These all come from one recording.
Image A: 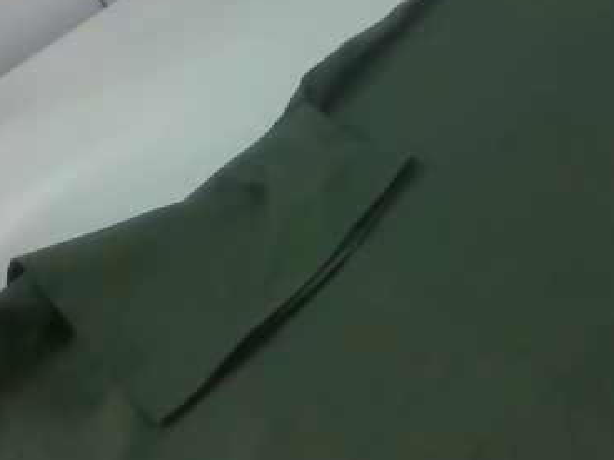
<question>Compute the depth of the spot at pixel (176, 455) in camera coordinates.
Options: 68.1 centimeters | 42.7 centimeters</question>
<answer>42.7 centimeters</answer>
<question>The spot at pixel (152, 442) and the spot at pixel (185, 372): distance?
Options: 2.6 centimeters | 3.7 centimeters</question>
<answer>3.7 centimeters</answer>
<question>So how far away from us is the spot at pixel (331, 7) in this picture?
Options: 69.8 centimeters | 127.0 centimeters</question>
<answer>69.8 centimeters</answer>
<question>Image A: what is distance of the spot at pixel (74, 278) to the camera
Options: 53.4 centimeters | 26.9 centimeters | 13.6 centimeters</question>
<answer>53.4 centimeters</answer>
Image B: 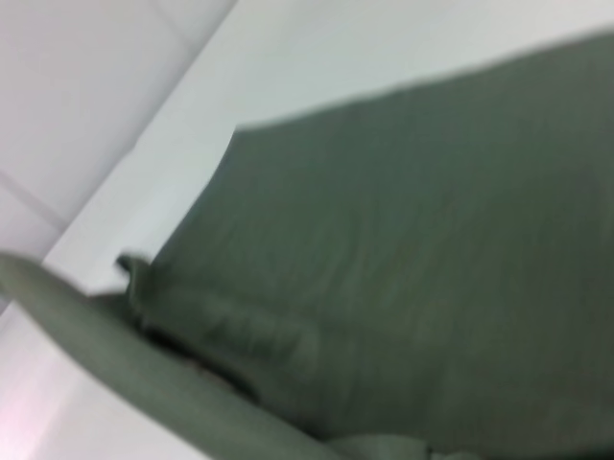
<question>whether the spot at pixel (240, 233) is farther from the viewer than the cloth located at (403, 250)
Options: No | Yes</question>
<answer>Yes</answer>
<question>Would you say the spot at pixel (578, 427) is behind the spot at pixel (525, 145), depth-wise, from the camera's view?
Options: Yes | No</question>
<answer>No</answer>
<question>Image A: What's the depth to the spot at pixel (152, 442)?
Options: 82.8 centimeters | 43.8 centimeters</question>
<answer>43.8 centimeters</answer>
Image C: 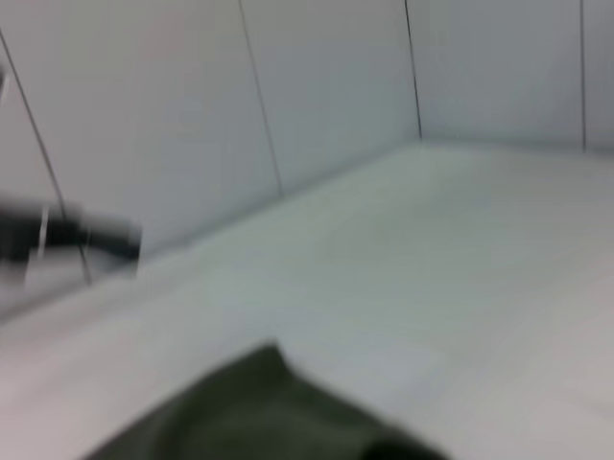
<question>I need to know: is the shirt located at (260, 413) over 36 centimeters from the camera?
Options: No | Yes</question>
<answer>Yes</answer>
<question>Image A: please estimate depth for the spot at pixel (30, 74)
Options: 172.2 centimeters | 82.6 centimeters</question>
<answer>82.6 centimeters</answer>
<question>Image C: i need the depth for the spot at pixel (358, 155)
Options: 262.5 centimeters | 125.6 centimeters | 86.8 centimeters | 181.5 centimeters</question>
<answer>125.6 centimeters</answer>
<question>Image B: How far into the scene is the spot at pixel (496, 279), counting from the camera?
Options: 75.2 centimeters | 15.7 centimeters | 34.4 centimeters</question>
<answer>34.4 centimeters</answer>
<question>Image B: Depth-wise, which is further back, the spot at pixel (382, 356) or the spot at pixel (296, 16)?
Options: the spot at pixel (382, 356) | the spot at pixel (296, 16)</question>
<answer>the spot at pixel (296, 16)</answer>
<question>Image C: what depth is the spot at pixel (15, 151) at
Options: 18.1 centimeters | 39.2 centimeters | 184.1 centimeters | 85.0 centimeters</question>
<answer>85.0 centimeters</answer>
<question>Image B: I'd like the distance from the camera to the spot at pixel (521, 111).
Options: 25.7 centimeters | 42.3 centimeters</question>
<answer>42.3 centimeters</answer>
